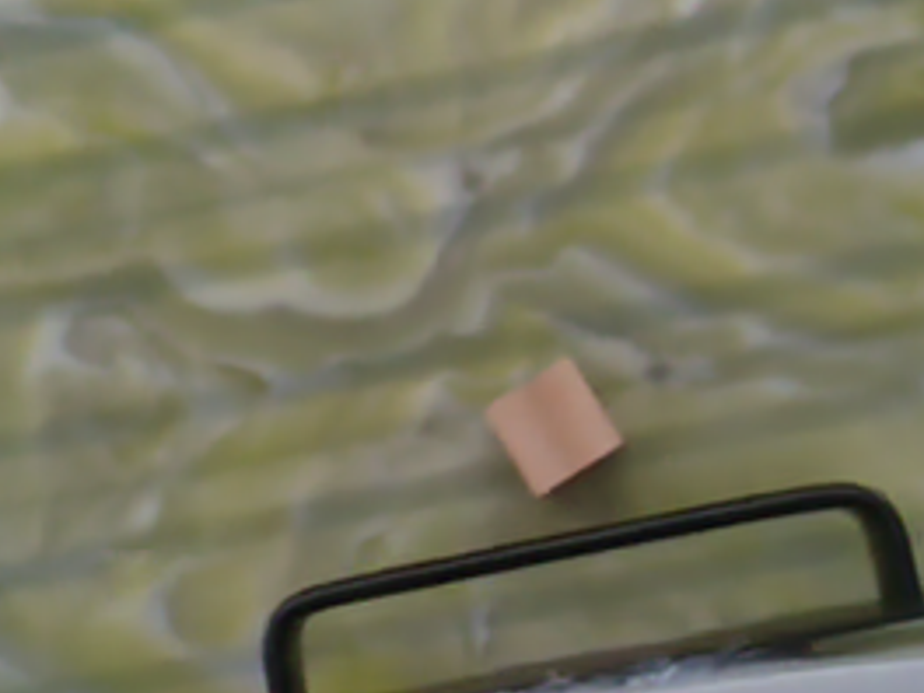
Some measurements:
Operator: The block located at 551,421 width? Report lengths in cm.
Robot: It measures about 2.9 cm.
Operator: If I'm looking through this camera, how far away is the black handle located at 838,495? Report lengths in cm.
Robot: The black handle located at 838,495 sits about 31.8 cm away.
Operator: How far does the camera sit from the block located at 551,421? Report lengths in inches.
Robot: 17.7 in, roughly.
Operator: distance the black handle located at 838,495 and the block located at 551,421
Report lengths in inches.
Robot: About 5.6 in.
